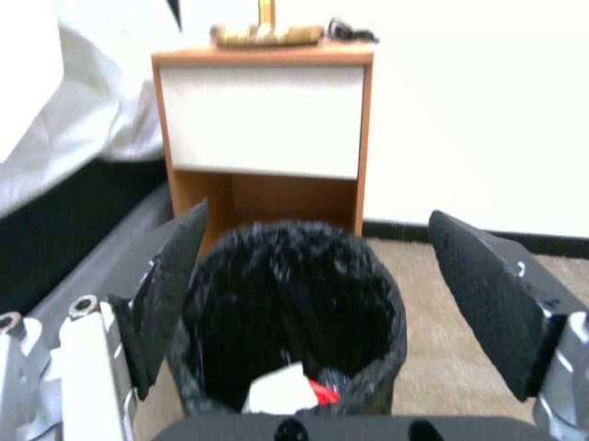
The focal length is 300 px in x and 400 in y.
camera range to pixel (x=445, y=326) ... 66.8 cm
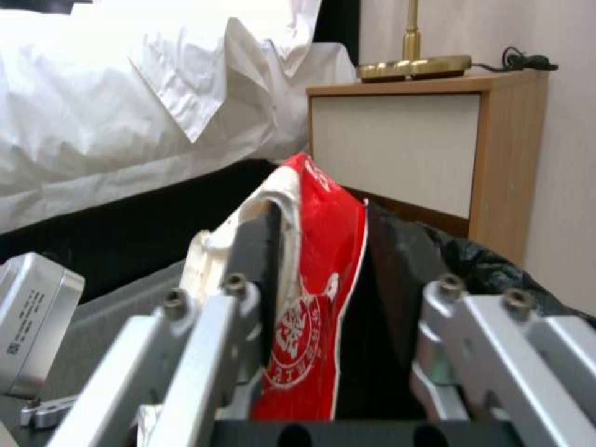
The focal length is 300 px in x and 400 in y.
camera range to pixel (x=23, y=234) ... 45.9 cm
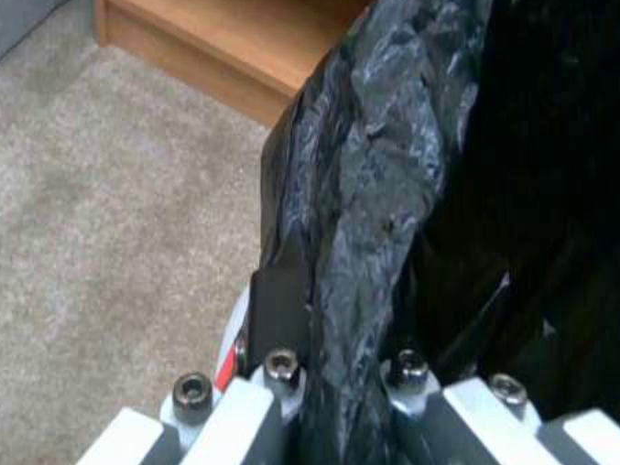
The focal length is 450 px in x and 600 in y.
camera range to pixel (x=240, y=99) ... 60.9 cm
